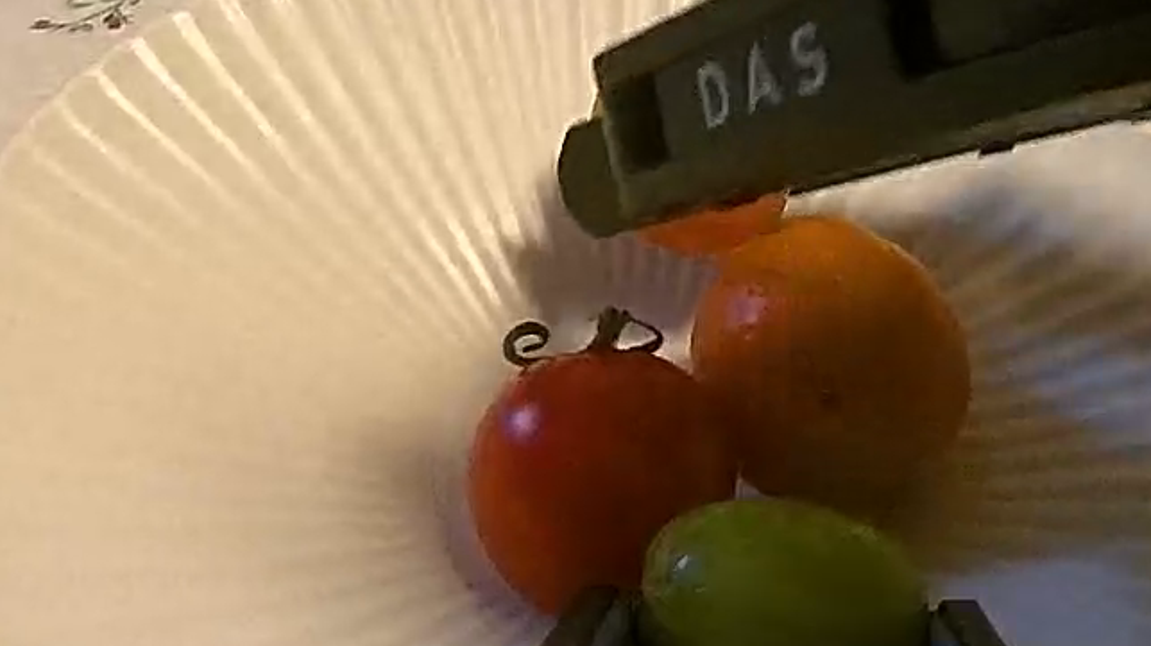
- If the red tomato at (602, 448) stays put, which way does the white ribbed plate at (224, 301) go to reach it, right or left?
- Right.
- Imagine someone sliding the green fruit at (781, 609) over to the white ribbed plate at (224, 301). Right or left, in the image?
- Left.
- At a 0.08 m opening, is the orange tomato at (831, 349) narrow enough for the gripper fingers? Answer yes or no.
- Yes.
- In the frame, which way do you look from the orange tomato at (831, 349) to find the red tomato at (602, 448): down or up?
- Down.
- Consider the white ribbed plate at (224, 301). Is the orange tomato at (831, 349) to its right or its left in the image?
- Right.
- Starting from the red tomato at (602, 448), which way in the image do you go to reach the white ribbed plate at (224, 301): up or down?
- Up.
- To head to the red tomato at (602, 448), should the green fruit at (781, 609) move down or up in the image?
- Up.
